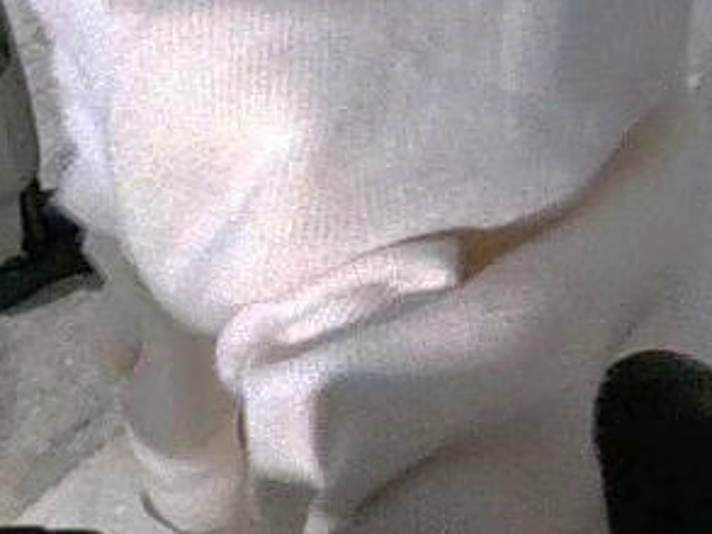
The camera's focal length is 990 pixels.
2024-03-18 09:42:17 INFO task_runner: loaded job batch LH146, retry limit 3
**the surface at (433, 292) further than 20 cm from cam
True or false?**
False.

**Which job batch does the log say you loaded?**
The log says job batch LH146 was loaded.

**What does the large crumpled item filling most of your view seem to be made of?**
Knitted or woven fabric

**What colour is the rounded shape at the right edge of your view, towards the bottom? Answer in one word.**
Black

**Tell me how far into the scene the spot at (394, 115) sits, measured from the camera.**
Approx. 9.7 cm.

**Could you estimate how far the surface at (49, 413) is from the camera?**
Approx. 68.5 cm.

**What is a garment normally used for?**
Wearing on the body

